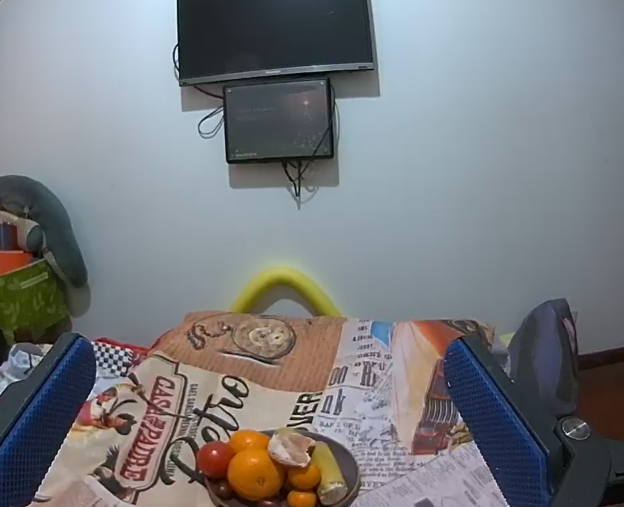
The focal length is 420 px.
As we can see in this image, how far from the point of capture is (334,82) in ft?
4.711

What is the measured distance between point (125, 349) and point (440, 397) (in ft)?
2.694

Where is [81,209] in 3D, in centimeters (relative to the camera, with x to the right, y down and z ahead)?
(-99.8, -18.1, 161.6)

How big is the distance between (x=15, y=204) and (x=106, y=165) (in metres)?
0.458

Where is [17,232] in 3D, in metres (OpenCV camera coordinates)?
(-1.230, -0.069, 1.436)

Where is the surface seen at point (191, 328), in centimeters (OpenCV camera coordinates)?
(-24.4, 15.7, 82.6)

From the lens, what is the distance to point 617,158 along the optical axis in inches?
54.67

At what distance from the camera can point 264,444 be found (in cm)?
49.1

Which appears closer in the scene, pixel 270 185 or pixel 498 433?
pixel 498 433

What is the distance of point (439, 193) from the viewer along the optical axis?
149.2cm

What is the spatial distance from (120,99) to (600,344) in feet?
7.849

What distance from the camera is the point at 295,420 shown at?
2.057 ft

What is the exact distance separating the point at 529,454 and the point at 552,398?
1.532 meters

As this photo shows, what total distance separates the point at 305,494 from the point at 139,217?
1441 millimetres

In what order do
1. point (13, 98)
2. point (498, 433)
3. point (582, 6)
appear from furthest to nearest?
point (13, 98)
point (582, 6)
point (498, 433)

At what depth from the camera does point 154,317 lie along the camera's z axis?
1.700 m

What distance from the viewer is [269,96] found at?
1.395 metres

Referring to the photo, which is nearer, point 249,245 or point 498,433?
point 498,433

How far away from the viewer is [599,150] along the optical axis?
139.1 centimetres

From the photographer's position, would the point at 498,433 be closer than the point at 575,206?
Yes

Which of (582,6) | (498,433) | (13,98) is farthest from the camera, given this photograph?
(13,98)

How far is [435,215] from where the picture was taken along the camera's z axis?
1.512 meters

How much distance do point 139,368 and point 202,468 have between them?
278 mm
